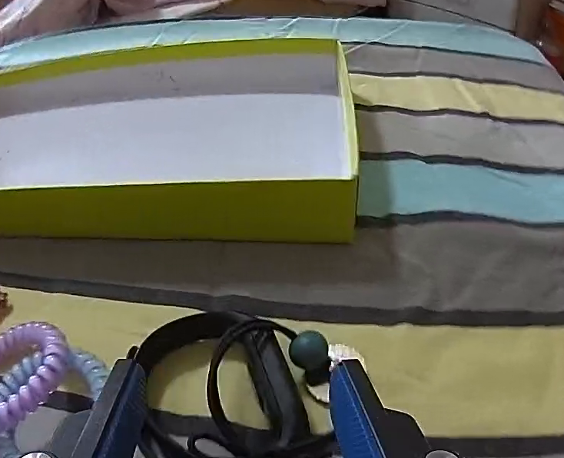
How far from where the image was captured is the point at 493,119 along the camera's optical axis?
0.891 feet

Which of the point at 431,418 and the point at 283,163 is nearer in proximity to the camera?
the point at 431,418

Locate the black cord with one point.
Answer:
(238, 415)

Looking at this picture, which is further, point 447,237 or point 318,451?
point 447,237

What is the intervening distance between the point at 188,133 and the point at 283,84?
7.5 cm

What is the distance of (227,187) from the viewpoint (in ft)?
0.591

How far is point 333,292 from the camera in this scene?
0.598ft

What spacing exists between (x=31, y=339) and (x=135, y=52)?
0.708 feet

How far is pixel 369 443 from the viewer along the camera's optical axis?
0.084m

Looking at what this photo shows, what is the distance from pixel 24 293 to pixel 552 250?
0.780 feet

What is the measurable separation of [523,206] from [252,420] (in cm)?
16.2

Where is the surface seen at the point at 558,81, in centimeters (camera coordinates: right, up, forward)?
(22.3, 11.9, 31.9)

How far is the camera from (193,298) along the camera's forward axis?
0.183 m

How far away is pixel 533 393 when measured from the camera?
14.4 centimetres

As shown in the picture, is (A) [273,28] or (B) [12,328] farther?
(A) [273,28]

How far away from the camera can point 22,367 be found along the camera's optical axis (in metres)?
0.153

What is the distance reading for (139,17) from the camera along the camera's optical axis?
831mm

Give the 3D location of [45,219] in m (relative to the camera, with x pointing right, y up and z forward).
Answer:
(-0.108, 0.005, 0.199)
